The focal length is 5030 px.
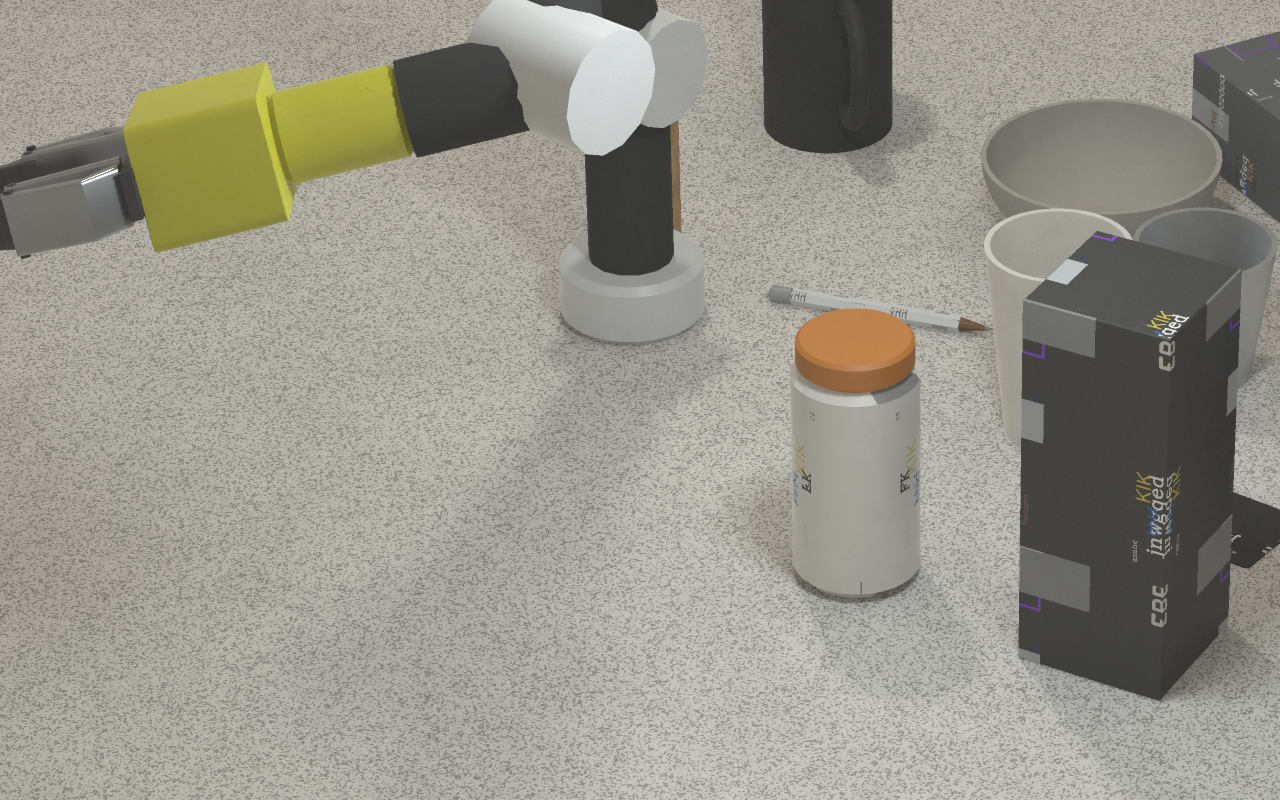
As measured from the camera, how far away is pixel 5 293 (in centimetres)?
271.3

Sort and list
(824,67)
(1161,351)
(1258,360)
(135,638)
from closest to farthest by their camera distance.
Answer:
(1161,351) → (135,638) → (1258,360) → (824,67)

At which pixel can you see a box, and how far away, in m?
(1127, 462), 2.299 m

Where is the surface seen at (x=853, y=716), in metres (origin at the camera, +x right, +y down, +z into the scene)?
(0.100, 0.148, 2.353)

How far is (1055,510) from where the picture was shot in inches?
91.94

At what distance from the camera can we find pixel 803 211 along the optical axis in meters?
2.765

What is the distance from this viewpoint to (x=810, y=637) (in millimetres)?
2410

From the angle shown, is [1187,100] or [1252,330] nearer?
[1252,330]

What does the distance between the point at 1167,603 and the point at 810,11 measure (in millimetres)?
561

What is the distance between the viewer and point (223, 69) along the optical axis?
2928mm

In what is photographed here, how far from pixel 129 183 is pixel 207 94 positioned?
2.56 inches

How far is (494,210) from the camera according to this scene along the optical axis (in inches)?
109.29

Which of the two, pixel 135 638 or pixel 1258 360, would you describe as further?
pixel 1258 360

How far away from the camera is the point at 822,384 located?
237.7 cm

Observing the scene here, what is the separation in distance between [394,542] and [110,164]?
13.95 inches

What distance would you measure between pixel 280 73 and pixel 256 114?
29.12 inches

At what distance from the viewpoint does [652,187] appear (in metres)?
2.617

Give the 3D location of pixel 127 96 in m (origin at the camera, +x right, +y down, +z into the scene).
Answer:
(-0.296, -0.175, 2.903)

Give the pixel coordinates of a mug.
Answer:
(827, 73)
